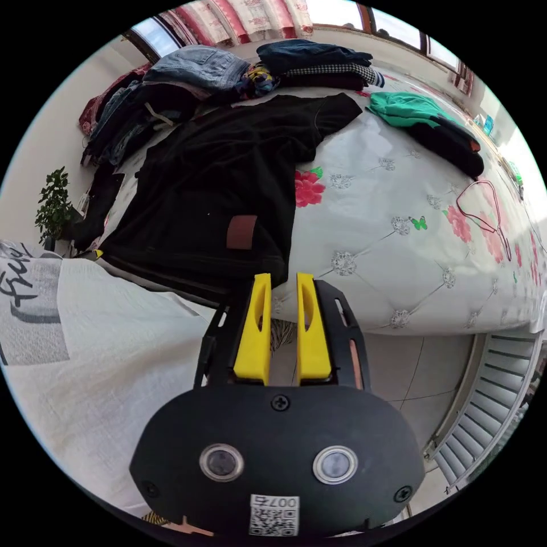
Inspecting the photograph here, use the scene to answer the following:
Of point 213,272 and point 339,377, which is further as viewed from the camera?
point 213,272

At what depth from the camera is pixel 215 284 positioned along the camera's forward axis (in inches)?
9.78

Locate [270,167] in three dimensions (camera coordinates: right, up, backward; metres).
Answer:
(-0.002, 0.186, -0.232)

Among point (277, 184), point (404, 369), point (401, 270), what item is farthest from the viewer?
point (404, 369)

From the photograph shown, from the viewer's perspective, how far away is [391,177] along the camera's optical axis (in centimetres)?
21.0

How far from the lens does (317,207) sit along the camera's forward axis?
229 millimetres

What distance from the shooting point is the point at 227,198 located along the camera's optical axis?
0.872ft

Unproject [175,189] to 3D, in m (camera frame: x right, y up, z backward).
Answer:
(-0.227, 0.211, -0.304)

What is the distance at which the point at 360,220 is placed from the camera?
212mm

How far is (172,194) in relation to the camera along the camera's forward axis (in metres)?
0.304

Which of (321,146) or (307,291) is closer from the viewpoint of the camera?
(307,291)

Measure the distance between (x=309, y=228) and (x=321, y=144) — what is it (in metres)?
0.204

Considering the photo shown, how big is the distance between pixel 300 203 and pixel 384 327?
9.04 inches

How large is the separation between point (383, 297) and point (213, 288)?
25.6 cm

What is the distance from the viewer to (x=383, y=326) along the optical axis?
0.653 ft

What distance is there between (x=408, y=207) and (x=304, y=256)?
20.9 cm

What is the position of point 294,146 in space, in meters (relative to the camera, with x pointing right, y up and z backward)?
(0.037, 0.223, -0.215)

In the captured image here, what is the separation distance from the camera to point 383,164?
216 millimetres

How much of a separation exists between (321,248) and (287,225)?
59mm

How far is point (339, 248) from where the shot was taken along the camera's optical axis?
0.691ft

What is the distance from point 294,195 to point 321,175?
0.068 m

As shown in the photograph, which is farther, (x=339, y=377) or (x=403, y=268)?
(x=403, y=268)

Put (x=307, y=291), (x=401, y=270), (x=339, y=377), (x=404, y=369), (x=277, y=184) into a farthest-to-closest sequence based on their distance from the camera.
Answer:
(x=404, y=369) > (x=277, y=184) > (x=401, y=270) > (x=307, y=291) > (x=339, y=377)
